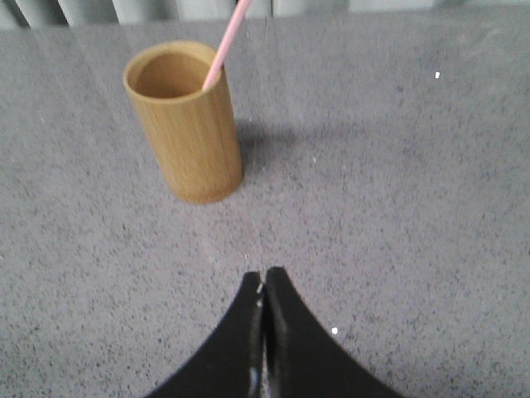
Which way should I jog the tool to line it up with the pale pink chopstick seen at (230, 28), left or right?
Left
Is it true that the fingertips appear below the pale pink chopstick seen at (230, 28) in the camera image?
Yes
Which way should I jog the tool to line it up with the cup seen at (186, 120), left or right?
Left
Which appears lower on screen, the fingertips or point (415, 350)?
Point (415, 350)
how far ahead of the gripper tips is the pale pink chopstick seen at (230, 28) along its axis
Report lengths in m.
0.214 m
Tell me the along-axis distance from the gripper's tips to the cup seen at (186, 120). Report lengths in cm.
21.1 cm
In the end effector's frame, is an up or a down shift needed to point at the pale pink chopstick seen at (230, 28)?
Up
